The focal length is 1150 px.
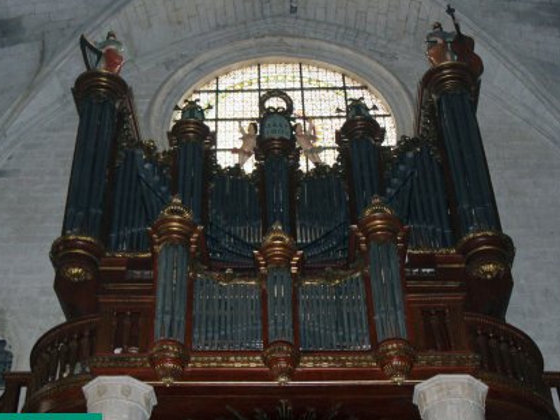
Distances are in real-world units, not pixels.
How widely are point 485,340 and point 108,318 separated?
360 centimetres

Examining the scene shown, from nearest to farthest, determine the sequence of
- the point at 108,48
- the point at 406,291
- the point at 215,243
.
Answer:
the point at 406,291 → the point at 215,243 → the point at 108,48

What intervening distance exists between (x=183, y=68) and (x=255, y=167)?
15.6 ft

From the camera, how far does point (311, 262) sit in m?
12.7

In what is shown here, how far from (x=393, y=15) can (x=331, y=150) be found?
2.88 metres

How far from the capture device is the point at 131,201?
13.2 m

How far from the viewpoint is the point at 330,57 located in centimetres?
1897

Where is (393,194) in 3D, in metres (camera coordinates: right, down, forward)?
(1.32, -0.18, 13.39)

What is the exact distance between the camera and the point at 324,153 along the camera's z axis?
17.4m

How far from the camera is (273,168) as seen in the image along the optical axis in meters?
14.0

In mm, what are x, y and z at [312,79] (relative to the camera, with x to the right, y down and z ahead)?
(538, -2142, 18856)

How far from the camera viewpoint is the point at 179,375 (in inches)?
402

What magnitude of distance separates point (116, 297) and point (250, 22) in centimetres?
934

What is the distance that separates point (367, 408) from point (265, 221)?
11.2 ft

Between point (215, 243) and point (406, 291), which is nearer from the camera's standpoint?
point (406, 291)

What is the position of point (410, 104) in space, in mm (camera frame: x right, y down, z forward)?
(2021, -1632, 17723)

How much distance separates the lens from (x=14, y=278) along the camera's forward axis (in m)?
15.1

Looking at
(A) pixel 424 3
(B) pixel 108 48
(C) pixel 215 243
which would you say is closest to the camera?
(C) pixel 215 243

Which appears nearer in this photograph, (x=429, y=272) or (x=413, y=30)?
(x=429, y=272)

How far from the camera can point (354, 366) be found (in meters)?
10.4

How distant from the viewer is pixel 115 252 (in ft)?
39.7

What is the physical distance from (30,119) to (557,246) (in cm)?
801
